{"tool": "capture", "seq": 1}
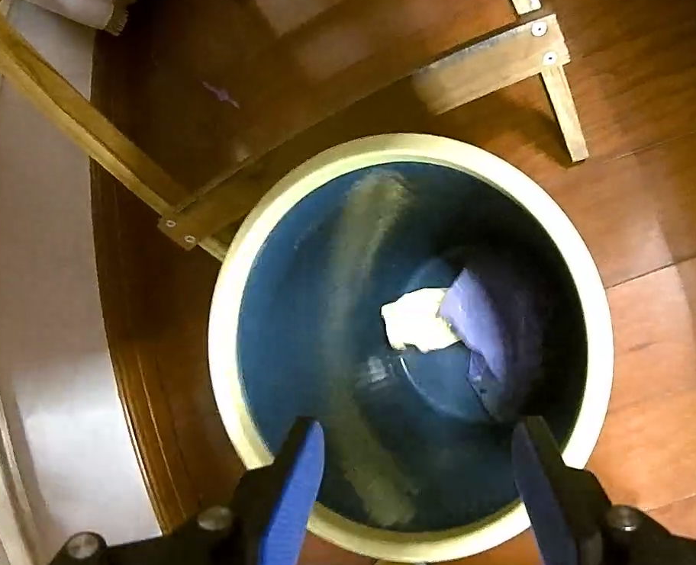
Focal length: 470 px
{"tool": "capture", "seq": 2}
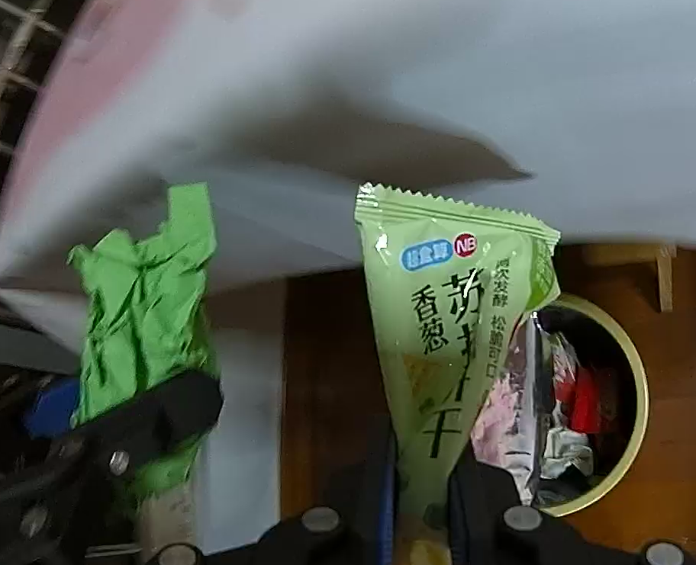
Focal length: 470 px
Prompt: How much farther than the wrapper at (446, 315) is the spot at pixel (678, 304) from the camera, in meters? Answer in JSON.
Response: {"estimate_m": 0.443}

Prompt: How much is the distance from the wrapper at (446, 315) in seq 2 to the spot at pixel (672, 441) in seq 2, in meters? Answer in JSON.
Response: {"estimate_m": 0.623}

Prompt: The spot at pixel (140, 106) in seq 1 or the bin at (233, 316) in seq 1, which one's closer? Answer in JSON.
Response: {"estimate": "bin at (233, 316) in seq 1"}

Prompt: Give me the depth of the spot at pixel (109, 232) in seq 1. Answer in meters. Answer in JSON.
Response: {"estimate_m": 0.683}

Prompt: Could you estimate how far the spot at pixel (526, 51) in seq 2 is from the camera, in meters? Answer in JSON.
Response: {"estimate_m": 0.086}

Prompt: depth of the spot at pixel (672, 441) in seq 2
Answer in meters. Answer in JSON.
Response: {"estimate_m": 0.508}

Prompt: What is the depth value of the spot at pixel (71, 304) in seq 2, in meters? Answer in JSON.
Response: {"estimate_m": 0.366}

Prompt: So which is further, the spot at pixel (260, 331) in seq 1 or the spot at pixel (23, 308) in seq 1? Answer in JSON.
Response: {"estimate": "spot at pixel (23, 308) in seq 1"}

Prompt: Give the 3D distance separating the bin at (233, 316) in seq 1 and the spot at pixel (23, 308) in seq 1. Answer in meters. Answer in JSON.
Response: {"estimate_m": 0.433}

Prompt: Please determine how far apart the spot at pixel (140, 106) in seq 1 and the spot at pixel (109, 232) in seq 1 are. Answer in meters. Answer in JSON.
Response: {"estimate_m": 0.246}

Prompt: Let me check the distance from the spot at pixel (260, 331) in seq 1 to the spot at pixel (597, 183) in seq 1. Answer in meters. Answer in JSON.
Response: {"estimate_m": 0.339}

